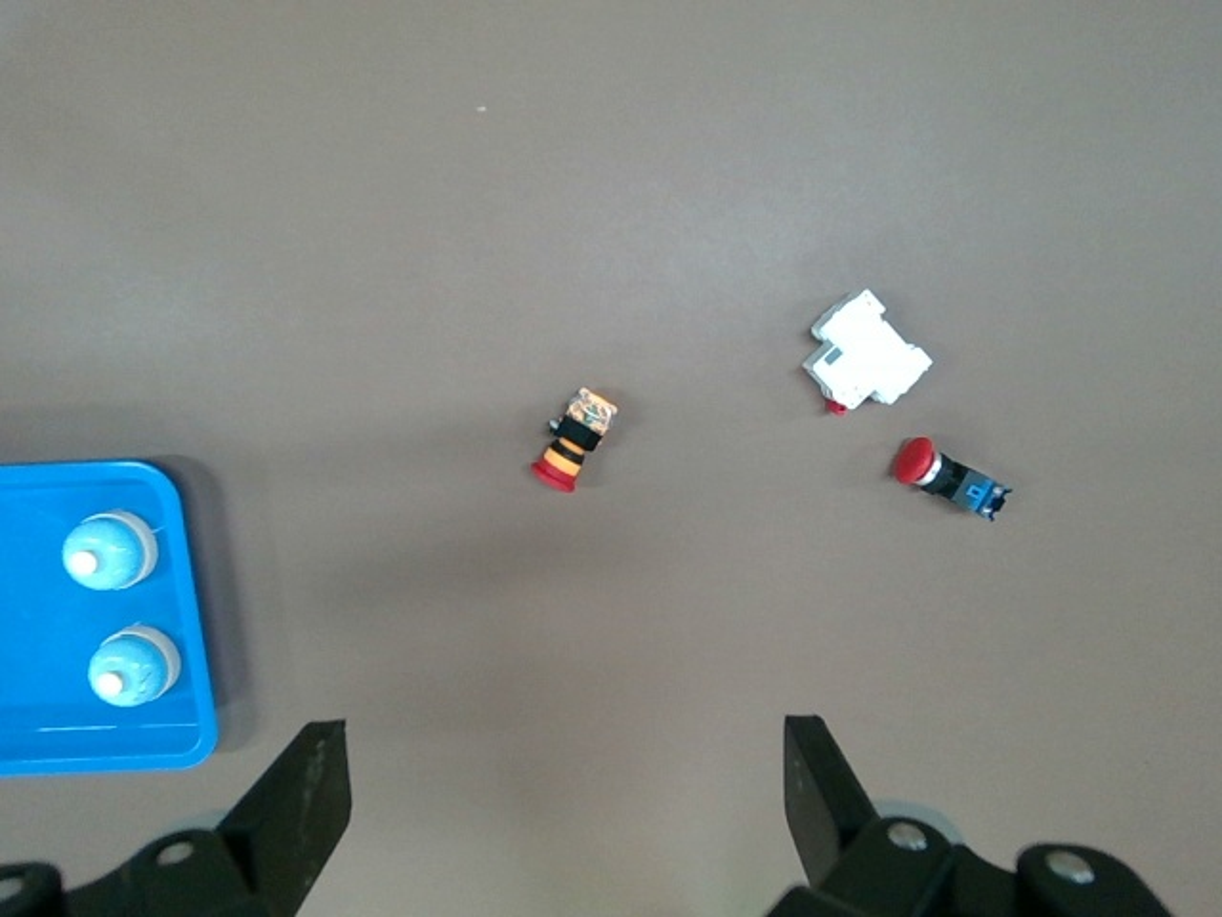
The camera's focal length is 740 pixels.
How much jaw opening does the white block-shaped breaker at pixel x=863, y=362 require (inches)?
About 3.2 inches.
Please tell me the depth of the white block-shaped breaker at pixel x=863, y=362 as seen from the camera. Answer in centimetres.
About 53.3 centimetres.
